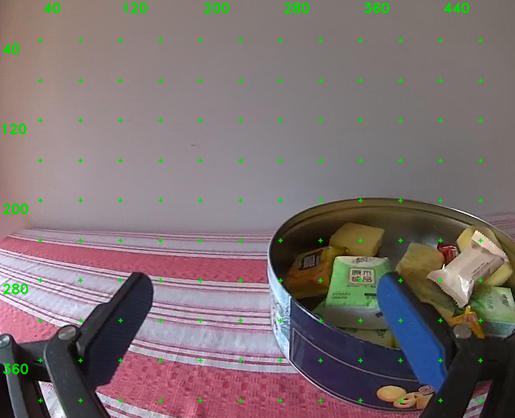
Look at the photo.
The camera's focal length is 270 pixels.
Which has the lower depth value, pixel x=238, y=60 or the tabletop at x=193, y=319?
the tabletop at x=193, y=319
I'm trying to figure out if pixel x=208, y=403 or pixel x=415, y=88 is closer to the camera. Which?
pixel x=208, y=403
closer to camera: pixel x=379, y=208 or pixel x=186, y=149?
pixel x=379, y=208
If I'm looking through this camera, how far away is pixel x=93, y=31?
roughly 28.1 cm
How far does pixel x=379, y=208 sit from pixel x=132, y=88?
roughly 34.5 cm
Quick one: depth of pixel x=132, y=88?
roughly 31.3 cm
